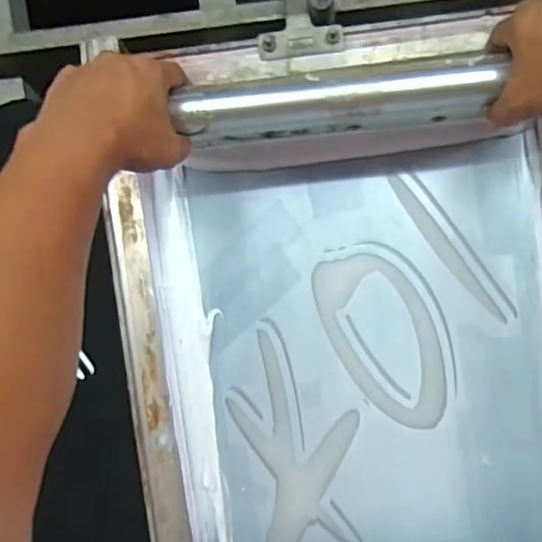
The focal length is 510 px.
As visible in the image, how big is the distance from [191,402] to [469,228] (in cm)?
34.7

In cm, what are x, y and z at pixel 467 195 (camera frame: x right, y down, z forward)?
(20.8, -7.8, 51.9)

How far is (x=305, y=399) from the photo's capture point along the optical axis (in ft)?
1.74

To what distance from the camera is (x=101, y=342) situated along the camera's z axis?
0.57 m

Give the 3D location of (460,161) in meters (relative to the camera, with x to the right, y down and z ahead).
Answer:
(0.200, -0.114, 0.522)

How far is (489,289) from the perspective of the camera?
0.51m

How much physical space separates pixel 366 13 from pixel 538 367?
412 mm

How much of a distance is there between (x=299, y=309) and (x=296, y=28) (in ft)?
0.91

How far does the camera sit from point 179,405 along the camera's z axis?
1.796 ft

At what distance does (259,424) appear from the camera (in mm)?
534

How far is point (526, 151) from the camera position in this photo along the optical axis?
0.51 meters

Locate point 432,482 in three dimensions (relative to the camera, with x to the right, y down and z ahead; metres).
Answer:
(0.170, 0.225, 0.496)

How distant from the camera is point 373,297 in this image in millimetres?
524

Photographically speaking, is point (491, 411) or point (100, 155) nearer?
point (100, 155)

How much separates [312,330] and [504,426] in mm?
228

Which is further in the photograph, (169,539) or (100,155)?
(169,539)

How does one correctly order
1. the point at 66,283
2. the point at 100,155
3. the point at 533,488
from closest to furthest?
the point at 66,283 → the point at 100,155 → the point at 533,488

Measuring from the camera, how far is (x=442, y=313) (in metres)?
0.51

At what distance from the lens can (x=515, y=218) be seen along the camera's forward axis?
0.51 metres

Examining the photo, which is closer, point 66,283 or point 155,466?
point 66,283

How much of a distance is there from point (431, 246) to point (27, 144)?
359 mm

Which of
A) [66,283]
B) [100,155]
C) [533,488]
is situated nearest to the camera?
[66,283]

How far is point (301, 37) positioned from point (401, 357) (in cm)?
33.6
